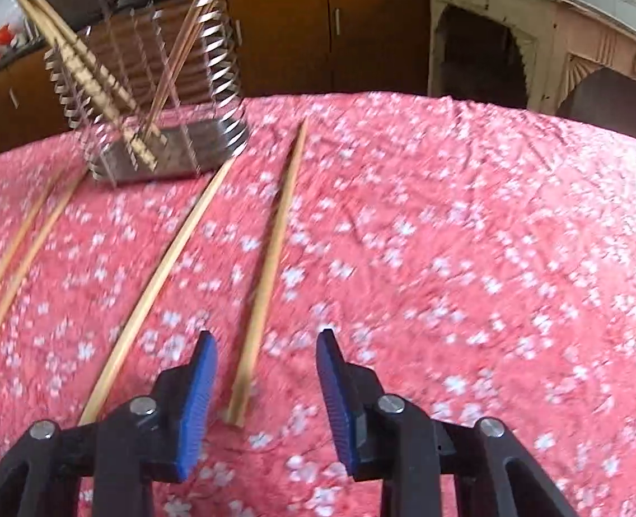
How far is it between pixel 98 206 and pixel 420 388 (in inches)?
10.00

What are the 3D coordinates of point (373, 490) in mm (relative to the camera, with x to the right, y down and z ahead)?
(25, 89, 110)

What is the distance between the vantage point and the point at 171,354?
0.489 feet

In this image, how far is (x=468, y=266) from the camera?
18.5cm

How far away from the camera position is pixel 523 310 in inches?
6.45

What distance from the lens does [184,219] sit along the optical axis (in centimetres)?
21.3

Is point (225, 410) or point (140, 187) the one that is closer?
point (225, 410)

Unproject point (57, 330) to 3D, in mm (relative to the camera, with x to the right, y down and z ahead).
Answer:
(-148, 43, 153)

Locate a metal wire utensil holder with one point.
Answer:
(157, 99)

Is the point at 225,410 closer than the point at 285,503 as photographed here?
No

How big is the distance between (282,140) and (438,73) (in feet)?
3.867

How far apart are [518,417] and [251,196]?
206 mm

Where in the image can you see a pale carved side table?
[565,43]

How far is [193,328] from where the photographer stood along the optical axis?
0.160 meters

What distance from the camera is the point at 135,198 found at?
23.4 cm

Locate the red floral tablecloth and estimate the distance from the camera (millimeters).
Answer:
(465,256), 190 millimeters

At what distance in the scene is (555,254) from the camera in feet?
0.627

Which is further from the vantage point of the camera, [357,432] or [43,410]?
[43,410]

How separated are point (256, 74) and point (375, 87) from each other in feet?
1.611

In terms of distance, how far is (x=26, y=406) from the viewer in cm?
11.9
